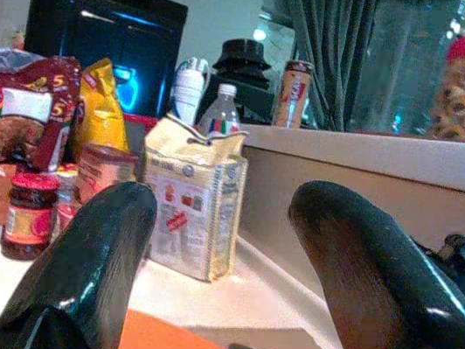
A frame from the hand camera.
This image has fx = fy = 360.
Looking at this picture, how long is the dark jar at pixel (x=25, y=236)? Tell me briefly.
Estimated 11.0 centimeters.

